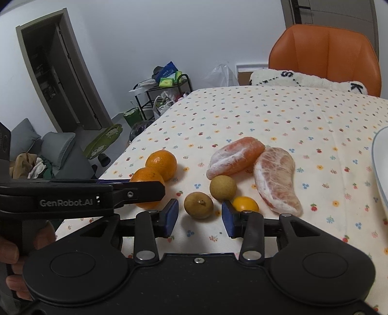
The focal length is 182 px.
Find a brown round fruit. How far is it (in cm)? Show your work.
Location: (199, 204)
Opposite edges: (183, 205), (213, 205)
Span in the image = 213 - 183 = 30 px
True span ≈ 2.8 cm
Depth = focal length · true span / span in the image = 182 · 2.8 / 30 = 17.0 cm
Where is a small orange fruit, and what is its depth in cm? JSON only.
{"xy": [245, 203], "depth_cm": 14.8}
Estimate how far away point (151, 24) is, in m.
1.45
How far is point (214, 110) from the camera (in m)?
0.34
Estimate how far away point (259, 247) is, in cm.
6.2
